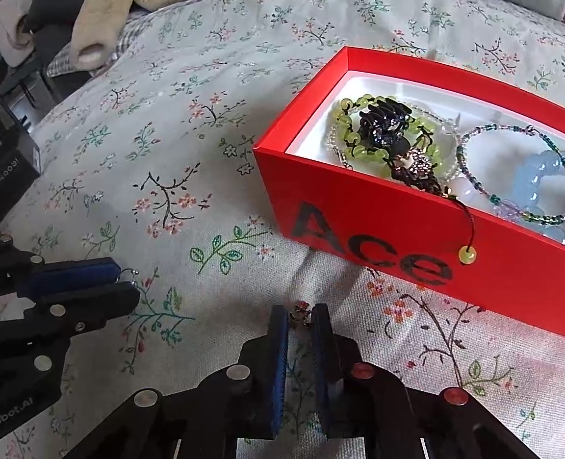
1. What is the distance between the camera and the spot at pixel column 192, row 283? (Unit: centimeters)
approx. 14.4 cm
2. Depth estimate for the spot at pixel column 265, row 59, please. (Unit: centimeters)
approx. 28.6 cm
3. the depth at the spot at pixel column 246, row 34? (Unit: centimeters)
approx. 36.4 cm
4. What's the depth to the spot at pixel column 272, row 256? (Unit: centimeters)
approx. 14.6 cm
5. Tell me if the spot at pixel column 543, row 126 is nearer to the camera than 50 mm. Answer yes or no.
no
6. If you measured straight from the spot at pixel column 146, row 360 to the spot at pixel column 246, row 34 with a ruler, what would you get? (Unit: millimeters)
approx. 415 mm
